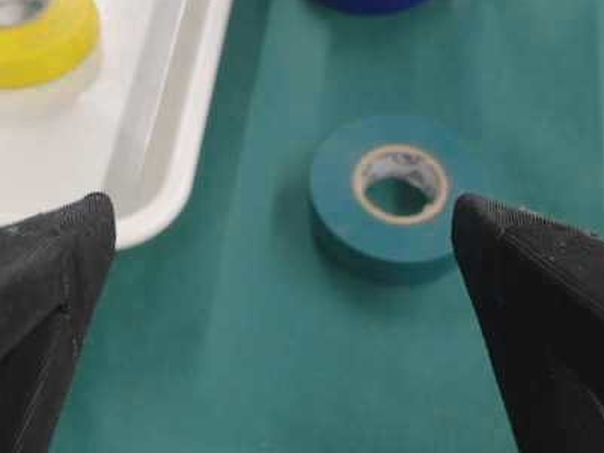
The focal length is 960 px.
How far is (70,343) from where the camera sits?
14.3 centimetres

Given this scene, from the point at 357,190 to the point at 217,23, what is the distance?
9.1 centimetres

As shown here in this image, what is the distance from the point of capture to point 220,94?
423 millimetres

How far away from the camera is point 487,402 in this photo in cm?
35.2

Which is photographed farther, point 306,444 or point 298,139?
point 298,139

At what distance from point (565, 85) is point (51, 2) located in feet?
0.766

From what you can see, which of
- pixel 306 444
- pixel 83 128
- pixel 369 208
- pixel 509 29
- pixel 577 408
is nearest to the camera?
pixel 577 408

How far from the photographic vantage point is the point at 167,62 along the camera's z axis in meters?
0.428

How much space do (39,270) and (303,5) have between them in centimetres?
34.9

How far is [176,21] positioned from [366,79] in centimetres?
9.3

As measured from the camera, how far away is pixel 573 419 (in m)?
0.133

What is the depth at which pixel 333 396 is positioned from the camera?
1.146ft

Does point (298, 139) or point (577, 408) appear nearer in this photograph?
point (577, 408)

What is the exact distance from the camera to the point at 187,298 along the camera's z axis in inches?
14.44

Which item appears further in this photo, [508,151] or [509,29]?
[509,29]

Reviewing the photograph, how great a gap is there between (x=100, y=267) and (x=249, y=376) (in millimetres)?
199

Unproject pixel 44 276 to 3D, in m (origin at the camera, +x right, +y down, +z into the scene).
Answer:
(-0.035, 0.007, 0.128)

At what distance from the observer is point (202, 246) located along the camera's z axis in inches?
14.96

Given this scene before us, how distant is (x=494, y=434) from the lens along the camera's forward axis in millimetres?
345

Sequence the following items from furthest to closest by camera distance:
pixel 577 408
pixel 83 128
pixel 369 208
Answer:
1. pixel 83 128
2. pixel 369 208
3. pixel 577 408

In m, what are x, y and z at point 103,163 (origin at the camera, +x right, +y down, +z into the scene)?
(-0.083, -0.026, 0.397)

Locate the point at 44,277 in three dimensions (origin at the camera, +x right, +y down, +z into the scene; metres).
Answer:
(-0.035, 0.007, 0.128)

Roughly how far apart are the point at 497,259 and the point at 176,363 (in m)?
0.226
